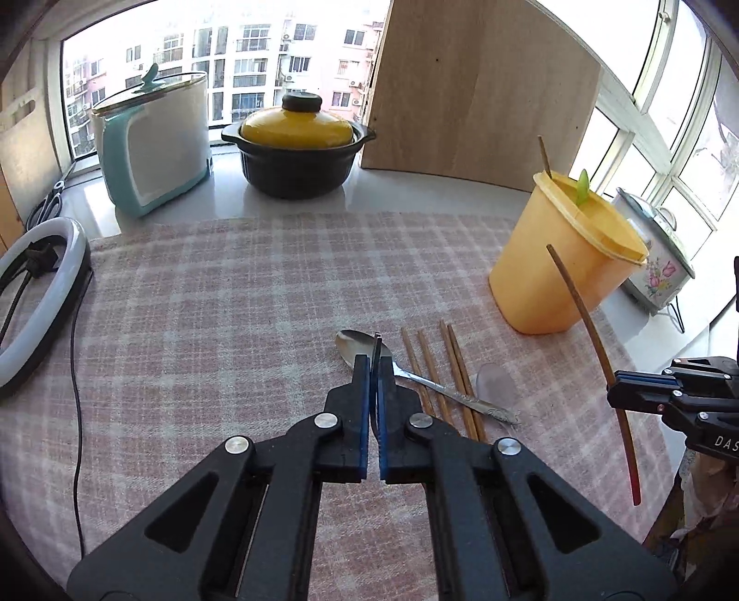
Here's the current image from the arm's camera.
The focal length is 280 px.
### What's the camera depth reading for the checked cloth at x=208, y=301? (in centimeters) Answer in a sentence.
The distance from the camera to the checked cloth at x=208, y=301 comes out to 21.5 cm.

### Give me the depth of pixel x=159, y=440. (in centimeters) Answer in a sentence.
Along the camera's viewing axis, pixel x=159, y=440 is 13.4 cm out.

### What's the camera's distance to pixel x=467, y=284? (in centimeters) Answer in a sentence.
The estimated depth of pixel x=467, y=284 from the camera is 29.8 cm.

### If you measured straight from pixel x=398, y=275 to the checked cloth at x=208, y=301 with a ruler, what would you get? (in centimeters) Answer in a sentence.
A string stretched from pixel x=398, y=275 to the checked cloth at x=208, y=301 would measure 18.2 cm.

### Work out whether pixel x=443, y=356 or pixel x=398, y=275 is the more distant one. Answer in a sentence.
Between pixel x=443, y=356 and pixel x=398, y=275, the object deeper in the scene is pixel x=398, y=275.

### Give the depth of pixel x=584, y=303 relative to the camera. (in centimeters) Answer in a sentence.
The scene depth at pixel x=584, y=303 is 21.9 cm.

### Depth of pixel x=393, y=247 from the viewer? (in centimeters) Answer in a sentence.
The photo places pixel x=393, y=247 at a depth of 31.0 cm.

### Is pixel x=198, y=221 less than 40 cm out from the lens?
Yes.

